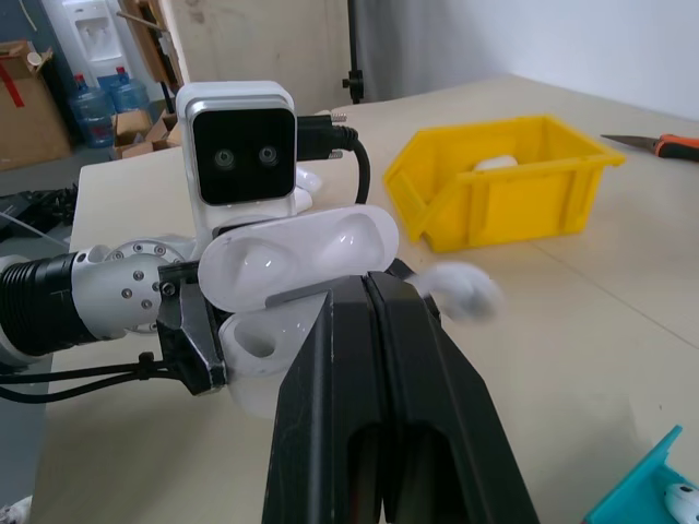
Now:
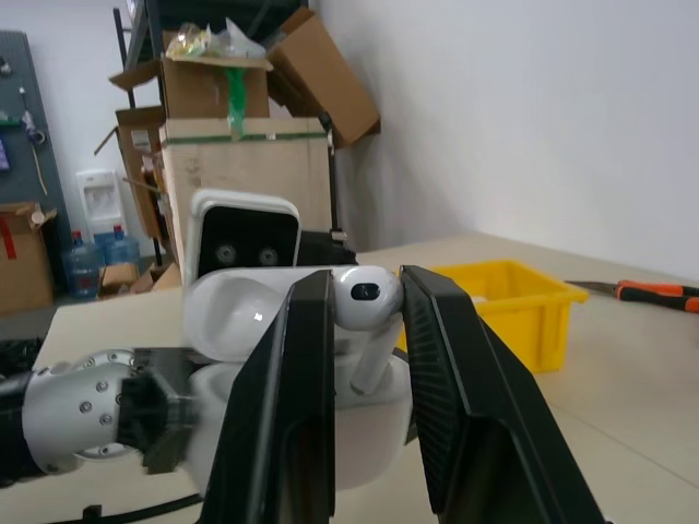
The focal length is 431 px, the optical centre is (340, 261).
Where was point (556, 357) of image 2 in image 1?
[579, 221]
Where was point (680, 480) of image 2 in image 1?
[676, 339]
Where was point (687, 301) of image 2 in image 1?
out of view
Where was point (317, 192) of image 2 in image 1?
[334, 27]
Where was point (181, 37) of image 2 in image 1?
out of view
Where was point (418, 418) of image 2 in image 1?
on the gripper
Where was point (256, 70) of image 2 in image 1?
out of view
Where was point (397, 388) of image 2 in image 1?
hidden
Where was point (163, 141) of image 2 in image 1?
out of view
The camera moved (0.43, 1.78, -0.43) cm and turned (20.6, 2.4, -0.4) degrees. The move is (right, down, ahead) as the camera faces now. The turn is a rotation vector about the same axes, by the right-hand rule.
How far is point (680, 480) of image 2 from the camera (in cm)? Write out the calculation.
Match in image 1: (676, 339)
Lens distortion: too large to triangulate
Depth by eye ≈ 27.7 cm
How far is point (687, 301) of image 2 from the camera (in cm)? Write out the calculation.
Match in image 1: out of view, so can't triangulate
Depth by eye ≈ 51.8 cm
